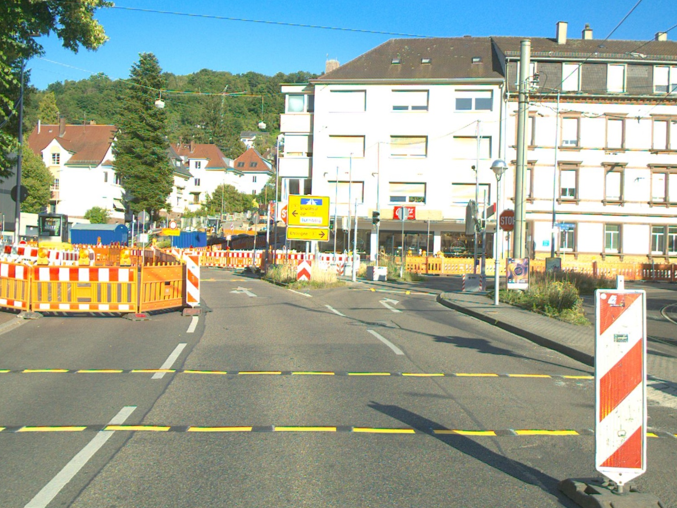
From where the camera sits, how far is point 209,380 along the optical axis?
8.36 m

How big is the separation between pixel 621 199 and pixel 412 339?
39.6 metres

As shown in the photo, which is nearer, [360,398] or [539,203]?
[360,398]

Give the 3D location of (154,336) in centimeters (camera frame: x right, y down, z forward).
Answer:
(-312, 133, 1232)

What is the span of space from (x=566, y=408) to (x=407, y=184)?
139ft

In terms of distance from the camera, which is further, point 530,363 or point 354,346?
point 354,346

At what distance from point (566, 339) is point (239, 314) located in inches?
297

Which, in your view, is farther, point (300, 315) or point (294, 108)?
point (294, 108)

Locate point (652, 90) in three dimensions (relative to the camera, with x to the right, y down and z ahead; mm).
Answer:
(20688, -10234, 47676)

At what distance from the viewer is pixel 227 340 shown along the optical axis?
38.8ft

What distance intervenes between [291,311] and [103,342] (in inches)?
257

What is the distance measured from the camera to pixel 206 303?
63.8 ft

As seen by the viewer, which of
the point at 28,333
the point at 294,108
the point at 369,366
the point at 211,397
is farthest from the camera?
the point at 294,108

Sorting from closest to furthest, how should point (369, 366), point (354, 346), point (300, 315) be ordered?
1. point (369, 366)
2. point (354, 346)
3. point (300, 315)

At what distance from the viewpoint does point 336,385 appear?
8248mm

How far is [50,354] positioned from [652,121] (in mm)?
46139

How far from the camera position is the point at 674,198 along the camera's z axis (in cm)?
4795

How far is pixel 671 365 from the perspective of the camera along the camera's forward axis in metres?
9.67

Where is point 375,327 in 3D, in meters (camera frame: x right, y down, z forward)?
(0.74, 1.38, 14.32)

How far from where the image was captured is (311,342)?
11.6 m

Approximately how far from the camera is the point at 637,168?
157 ft

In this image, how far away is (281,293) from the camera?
23290 mm

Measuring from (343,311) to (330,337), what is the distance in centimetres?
553
